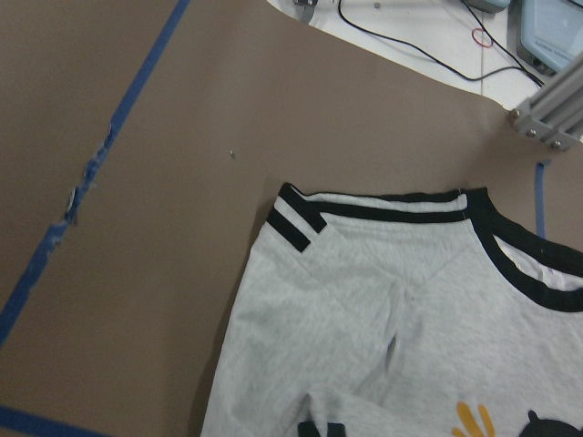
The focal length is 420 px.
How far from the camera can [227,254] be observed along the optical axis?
317mm

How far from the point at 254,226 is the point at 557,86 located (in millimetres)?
337

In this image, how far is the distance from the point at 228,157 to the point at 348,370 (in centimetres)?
19.2

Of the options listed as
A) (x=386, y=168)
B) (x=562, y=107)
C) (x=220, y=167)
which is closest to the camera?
(x=220, y=167)

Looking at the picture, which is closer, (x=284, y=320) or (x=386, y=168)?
(x=284, y=320)

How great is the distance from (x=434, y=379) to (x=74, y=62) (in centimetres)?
38.3

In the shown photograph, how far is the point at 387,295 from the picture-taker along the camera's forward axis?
339 mm

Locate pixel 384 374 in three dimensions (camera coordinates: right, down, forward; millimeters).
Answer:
(68, 113, 311)

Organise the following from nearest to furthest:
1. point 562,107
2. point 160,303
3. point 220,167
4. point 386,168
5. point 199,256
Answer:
point 160,303
point 199,256
point 220,167
point 386,168
point 562,107

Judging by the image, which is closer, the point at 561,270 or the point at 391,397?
the point at 391,397

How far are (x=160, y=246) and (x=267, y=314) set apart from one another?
0.299ft

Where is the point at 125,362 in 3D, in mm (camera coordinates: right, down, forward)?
(-105, 90, 268)

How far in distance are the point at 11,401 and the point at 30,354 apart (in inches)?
1.06

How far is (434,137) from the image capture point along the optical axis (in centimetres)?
43.0

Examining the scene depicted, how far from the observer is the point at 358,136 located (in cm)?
40.3

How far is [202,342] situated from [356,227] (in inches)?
6.14

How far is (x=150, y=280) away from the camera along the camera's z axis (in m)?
0.293

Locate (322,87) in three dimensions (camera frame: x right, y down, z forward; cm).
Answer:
(3.0, -13.0, 41.5)

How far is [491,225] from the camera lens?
0.399 meters

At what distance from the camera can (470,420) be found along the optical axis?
1.036 feet

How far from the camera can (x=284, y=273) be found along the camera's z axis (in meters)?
0.323

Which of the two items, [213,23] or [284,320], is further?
[213,23]

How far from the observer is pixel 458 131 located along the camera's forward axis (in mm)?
443
